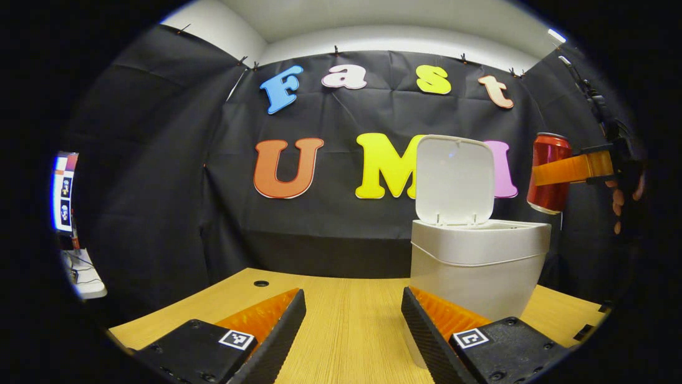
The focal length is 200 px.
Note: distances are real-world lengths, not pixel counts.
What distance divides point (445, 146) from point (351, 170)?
0.401m

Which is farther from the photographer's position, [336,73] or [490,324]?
[336,73]

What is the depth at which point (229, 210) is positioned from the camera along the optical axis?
684 mm

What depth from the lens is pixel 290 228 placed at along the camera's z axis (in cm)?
68.0

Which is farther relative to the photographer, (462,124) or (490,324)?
(462,124)

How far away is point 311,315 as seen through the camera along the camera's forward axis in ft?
1.208

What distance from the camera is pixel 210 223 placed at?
0.671 metres

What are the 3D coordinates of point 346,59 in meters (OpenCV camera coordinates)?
(0.011, -0.757, 0.791)

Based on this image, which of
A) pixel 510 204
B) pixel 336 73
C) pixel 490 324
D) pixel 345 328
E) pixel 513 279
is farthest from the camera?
pixel 336 73

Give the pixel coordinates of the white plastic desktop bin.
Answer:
(479, 263)

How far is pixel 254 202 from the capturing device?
0.706 metres

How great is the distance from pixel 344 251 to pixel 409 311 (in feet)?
1.811

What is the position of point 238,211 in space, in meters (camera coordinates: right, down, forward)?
(-0.395, 0.078, 0.690)

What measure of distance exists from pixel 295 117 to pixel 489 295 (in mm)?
862

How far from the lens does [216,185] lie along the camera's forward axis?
68.2 cm

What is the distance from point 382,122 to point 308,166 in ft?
1.120

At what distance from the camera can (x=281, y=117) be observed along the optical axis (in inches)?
30.24

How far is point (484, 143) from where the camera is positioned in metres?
0.318
